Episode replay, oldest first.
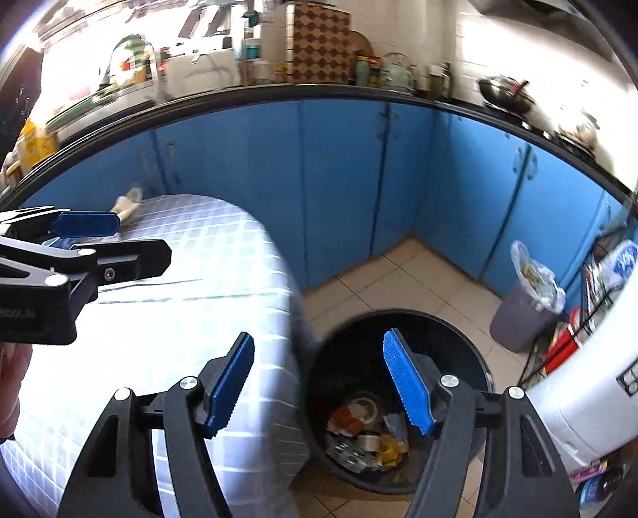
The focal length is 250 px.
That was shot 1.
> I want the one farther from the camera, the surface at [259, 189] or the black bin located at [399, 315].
surface at [259, 189]
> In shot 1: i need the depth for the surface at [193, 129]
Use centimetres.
42.3
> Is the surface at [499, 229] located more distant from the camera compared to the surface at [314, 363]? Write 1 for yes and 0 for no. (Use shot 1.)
1
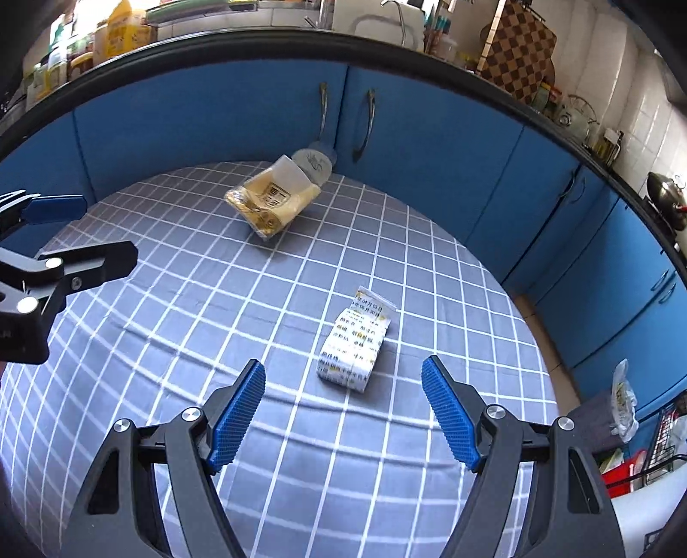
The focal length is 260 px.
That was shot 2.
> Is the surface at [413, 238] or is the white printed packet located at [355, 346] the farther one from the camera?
surface at [413, 238]
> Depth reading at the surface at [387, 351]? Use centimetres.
16.9
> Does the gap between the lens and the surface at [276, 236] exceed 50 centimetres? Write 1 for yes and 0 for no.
0
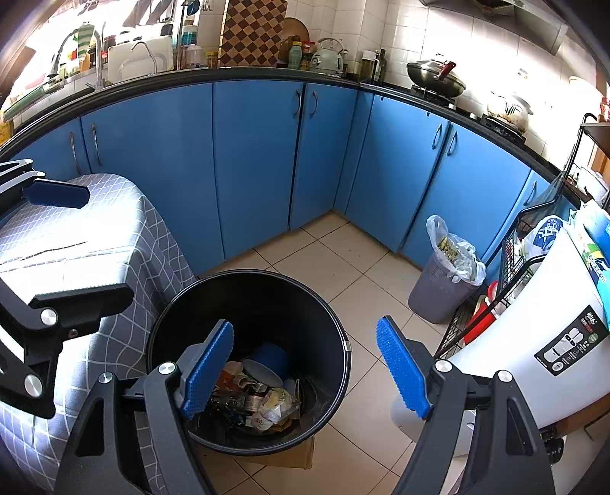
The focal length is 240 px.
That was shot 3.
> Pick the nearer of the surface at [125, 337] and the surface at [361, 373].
surface at [125, 337]
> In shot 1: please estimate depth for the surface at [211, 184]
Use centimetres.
52.9
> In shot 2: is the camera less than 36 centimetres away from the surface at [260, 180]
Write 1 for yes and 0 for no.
1
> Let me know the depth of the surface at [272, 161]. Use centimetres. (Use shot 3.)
83.3
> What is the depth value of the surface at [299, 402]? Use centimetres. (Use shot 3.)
38.7
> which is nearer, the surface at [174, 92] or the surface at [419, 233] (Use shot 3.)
surface at [174, 92]
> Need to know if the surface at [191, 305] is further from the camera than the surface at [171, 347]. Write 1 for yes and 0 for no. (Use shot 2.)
1
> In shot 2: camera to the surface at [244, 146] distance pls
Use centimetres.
29.3
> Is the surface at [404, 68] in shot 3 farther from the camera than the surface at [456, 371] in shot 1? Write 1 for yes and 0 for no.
1
